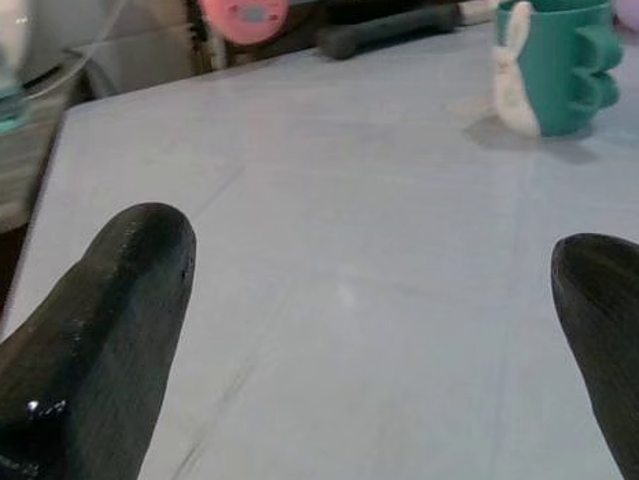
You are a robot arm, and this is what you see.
> Does the surface at x=540, y=464 appear deeper in the image than the surface at x=268, y=392?
no
> How far does the camera sit from the surface at x=348, y=276 in m?
0.289m
> From this vantage point, how far off is the surface at x=362, y=273 in m?
0.289m
> Please give distance of the surface at x=388, y=147 from the surface at x=268, y=392. Measure in m.
0.243m
